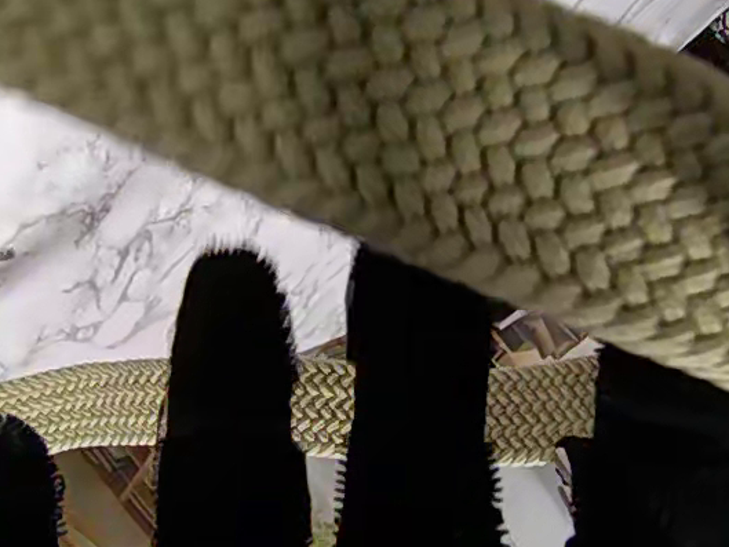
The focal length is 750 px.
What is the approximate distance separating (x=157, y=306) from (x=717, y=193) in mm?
414

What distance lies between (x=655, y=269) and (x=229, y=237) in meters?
0.377

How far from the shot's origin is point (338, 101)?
75 mm

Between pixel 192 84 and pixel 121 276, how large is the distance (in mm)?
340

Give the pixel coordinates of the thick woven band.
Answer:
(358, 77)

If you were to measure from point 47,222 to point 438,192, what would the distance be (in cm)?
27.3

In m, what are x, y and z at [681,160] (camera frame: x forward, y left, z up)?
(0.077, -0.033, 0.012)

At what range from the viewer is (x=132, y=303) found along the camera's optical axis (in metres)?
0.431

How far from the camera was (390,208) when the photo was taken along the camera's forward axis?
0.251 feet

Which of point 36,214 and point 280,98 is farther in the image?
point 36,214

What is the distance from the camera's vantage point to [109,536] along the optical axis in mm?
804

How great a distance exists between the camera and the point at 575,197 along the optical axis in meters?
0.076

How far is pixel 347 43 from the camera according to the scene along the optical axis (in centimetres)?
7.5

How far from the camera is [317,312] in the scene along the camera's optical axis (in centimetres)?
71.3

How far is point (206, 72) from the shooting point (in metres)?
0.074

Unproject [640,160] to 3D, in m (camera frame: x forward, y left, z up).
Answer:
(0.077, -0.028, 0.012)

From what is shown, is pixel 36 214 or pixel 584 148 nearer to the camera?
pixel 584 148

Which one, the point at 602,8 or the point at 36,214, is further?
the point at 602,8
